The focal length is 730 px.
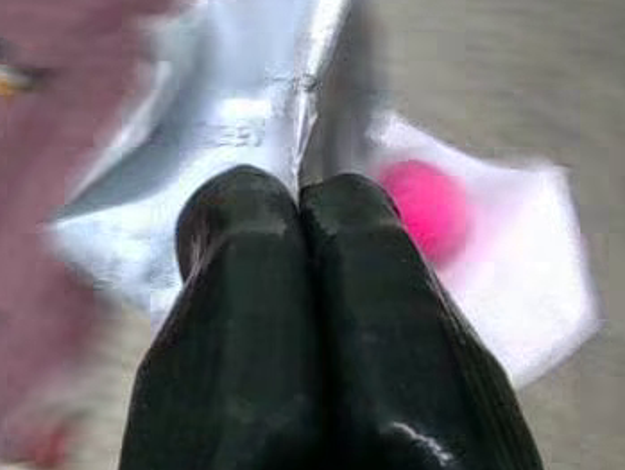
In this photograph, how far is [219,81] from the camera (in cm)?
13.7

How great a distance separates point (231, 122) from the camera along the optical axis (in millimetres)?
134

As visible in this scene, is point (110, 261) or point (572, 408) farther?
point (572, 408)

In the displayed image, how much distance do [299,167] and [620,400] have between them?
18.91 inches

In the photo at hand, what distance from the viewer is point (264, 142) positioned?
122mm

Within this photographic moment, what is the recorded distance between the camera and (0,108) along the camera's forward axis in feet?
2.17

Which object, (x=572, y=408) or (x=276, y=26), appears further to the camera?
(x=572, y=408)

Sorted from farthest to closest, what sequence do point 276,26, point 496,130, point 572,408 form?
point 496,130
point 572,408
point 276,26

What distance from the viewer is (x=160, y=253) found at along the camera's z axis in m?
0.13

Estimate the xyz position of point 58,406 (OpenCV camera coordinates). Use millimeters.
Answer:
(-159, 107, 455)

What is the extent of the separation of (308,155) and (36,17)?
773 millimetres

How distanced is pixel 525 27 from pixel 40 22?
0.57 metres

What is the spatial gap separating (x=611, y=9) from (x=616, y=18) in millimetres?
24

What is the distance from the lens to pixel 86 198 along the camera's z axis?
0.455ft

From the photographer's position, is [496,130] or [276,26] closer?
[276,26]

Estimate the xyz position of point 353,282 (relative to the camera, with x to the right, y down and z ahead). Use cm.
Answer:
(0.4, 0.5, 7.2)

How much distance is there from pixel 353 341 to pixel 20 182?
57.3cm

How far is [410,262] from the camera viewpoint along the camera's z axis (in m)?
0.07

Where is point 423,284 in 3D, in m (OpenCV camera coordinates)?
(0.010, 0.005, 0.072)

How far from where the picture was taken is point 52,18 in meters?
0.78

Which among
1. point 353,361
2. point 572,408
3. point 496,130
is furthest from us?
point 496,130

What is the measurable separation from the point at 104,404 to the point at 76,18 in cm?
48.2

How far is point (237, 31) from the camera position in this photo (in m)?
0.14
